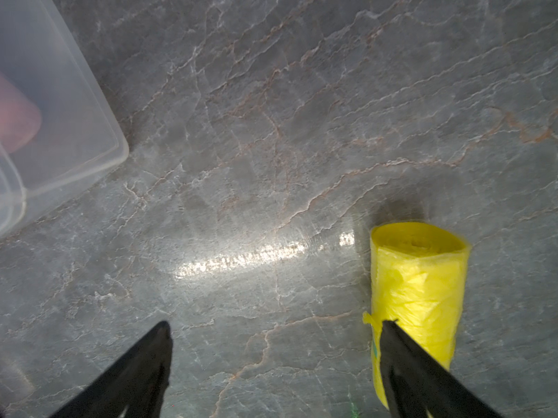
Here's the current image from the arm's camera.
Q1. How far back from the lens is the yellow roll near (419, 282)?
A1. 5.1 inches

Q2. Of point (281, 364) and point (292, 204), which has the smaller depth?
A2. Point (292, 204)

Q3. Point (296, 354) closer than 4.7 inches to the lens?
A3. No

